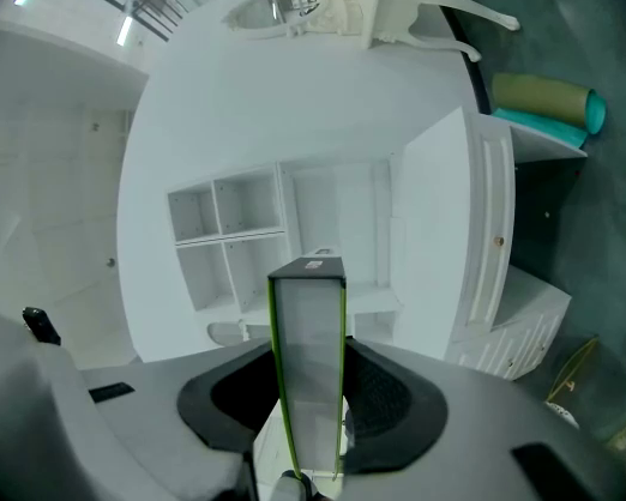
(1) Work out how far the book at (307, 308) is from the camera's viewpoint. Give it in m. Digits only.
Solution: 0.088
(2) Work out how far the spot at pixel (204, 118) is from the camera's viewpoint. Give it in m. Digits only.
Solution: 0.836
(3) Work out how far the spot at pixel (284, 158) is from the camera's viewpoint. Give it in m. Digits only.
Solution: 0.663
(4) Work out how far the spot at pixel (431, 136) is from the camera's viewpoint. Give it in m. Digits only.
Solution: 0.412
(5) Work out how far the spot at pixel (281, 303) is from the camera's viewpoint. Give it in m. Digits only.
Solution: 0.089
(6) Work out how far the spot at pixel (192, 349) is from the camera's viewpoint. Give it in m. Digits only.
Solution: 1.393
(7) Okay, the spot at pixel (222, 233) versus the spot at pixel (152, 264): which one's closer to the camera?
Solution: spot at pixel (222, 233)
